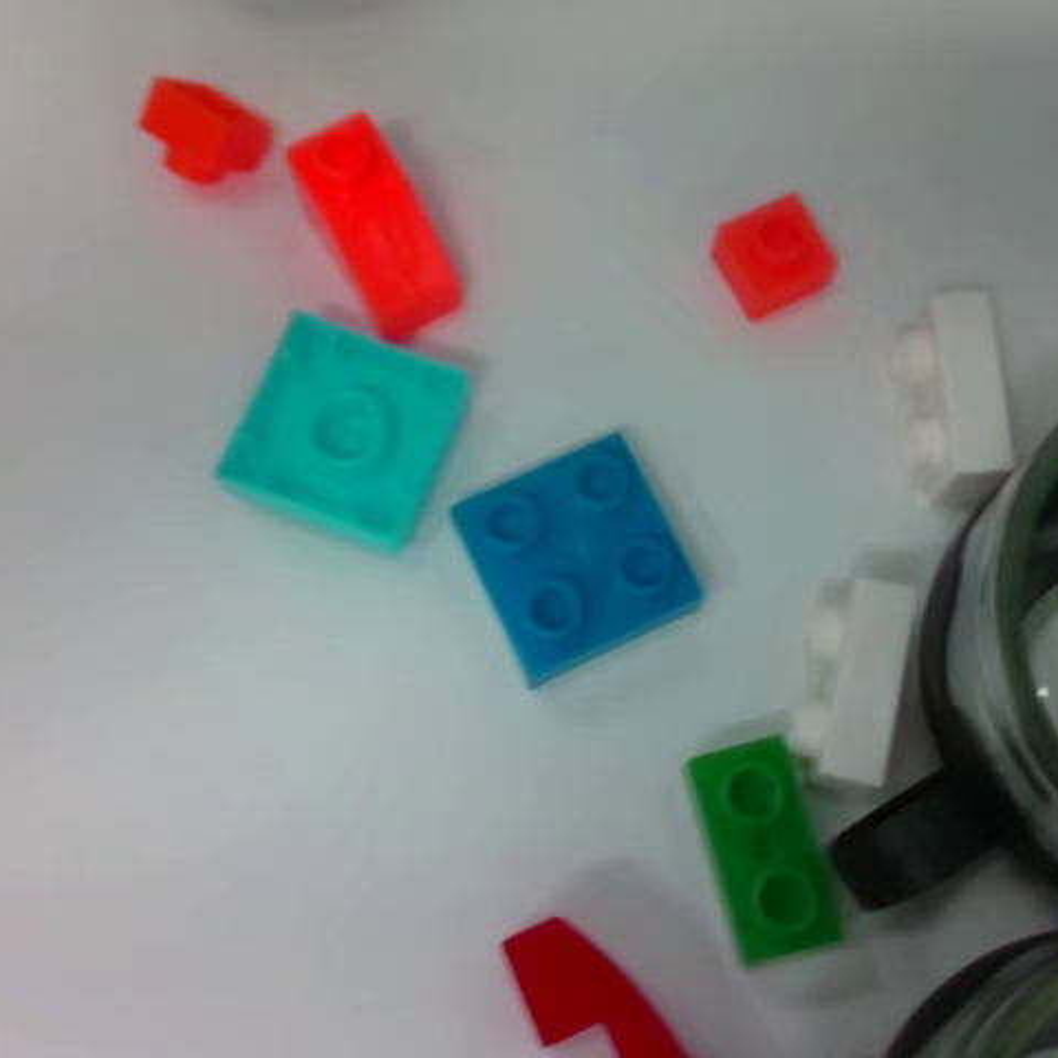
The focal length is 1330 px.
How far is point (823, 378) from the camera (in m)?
0.235
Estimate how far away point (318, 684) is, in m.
0.218
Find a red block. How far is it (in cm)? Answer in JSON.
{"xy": [351, 181], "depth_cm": 23.2}
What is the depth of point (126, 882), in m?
0.209
